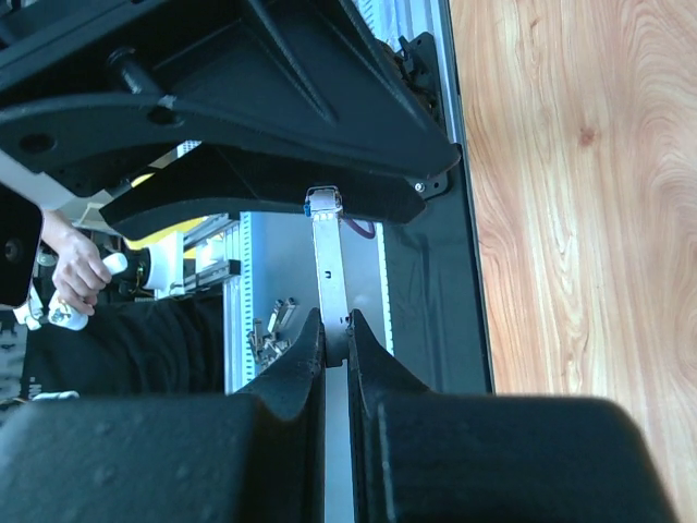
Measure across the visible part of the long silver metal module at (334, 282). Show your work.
Real span ≈ 5.4 cm
Edges: (321, 187), (345, 358)
Span in the image = √((345 − 321)² + (358 − 187)²) = 173 px
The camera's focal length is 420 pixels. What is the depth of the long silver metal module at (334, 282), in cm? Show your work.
Depth = focal length × real span ÷ span in the image = 420 × 5.4 ÷ 173 = 13.1 cm
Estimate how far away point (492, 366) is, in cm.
40.5
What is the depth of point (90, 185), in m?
0.15
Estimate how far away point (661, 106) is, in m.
0.32
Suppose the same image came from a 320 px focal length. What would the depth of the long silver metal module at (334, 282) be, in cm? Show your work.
Depth = focal length × real span ÷ span in the image = 320 × 5.4 ÷ 173 = 10.0 cm
